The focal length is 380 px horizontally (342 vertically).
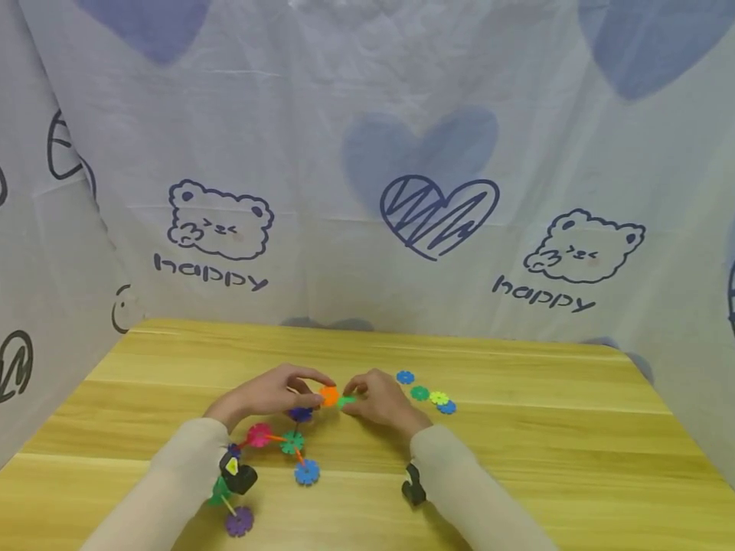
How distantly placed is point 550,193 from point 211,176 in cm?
53.2

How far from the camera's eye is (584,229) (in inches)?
25.10

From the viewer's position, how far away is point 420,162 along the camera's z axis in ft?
1.858

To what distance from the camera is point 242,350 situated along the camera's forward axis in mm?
738

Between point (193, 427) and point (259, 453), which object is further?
point (259, 453)

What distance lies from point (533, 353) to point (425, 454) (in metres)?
0.419

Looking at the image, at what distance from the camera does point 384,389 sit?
57.0 cm

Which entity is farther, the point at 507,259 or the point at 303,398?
the point at 507,259

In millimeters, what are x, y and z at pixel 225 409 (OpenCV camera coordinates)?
(-169, 177, 458)

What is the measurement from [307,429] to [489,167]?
0.521 meters

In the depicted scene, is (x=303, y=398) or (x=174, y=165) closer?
(x=303, y=398)

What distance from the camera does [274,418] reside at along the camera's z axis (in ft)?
1.888

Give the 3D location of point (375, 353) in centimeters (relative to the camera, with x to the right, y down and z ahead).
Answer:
(1.6, 16.8, 75.2)

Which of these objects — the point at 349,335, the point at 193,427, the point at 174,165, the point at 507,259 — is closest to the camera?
the point at 193,427

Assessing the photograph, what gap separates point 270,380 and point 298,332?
0.964ft

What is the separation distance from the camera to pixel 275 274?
717 mm

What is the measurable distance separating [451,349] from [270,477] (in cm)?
41.2

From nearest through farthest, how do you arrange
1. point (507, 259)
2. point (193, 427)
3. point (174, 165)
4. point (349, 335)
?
point (193, 427) → point (174, 165) → point (507, 259) → point (349, 335)

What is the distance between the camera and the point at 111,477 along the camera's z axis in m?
0.480

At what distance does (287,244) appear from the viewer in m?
0.671

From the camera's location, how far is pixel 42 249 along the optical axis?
0.549m

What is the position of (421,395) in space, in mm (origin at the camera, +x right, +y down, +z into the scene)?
(93, 229, 663)

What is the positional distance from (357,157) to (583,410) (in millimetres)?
590
